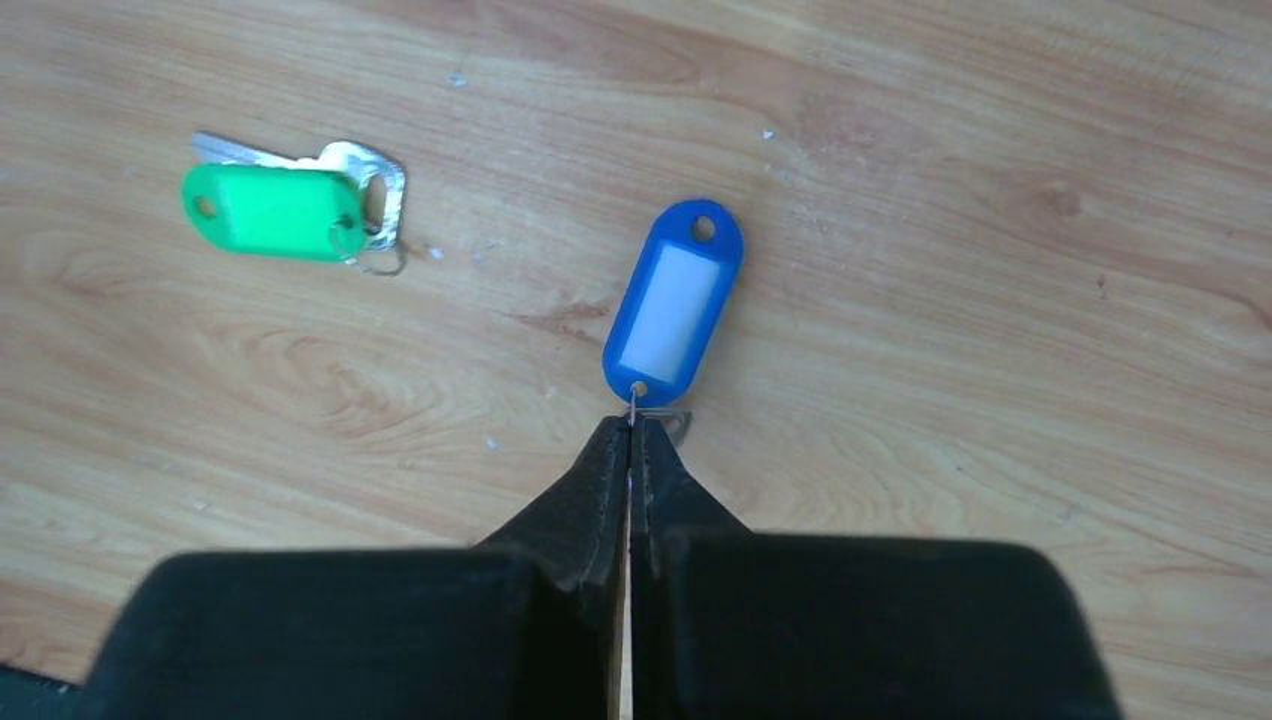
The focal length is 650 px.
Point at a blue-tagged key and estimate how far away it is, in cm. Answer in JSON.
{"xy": [672, 305], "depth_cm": 15.1}
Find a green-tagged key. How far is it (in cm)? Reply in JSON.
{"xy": [278, 210], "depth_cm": 15.1}
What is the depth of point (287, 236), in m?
0.15
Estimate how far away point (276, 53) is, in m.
0.14
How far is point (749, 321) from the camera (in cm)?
15.5
